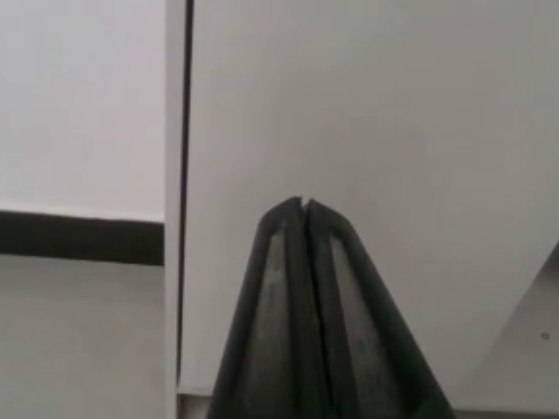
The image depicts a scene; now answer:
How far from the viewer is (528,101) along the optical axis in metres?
0.295

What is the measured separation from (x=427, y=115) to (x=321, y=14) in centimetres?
7.3

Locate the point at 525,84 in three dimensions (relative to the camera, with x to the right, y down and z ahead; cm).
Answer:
(10.9, -5.5, 28.9)

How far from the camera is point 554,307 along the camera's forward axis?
560mm

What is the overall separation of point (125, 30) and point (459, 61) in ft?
1.043

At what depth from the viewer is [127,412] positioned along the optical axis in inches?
21.90

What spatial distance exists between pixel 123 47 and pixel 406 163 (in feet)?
0.988

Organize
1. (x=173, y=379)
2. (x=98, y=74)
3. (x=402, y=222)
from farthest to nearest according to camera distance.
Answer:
1. (x=98, y=74)
2. (x=173, y=379)
3. (x=402, y=222)

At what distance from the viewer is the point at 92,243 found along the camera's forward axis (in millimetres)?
641

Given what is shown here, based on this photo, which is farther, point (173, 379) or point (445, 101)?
point (173, 379)

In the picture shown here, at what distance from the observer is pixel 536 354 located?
0.527 m

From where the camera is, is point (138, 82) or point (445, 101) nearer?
point (445, 101)

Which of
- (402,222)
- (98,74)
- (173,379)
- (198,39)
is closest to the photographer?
(198,39)

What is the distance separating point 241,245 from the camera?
13.62 inches

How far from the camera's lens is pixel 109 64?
53.0cm

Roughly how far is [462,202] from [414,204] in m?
0.025

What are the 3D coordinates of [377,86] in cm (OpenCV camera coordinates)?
(4.3, -5.4, 28.6)

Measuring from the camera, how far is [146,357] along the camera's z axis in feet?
1.943

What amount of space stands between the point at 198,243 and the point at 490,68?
0.554 feet

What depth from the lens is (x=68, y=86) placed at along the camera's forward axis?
542 millimetres

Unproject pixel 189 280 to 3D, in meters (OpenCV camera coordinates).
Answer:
(-0.053, 0.041, 0.363)

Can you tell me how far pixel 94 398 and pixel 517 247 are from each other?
1.294 feet

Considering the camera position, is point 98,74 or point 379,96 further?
point 98,74
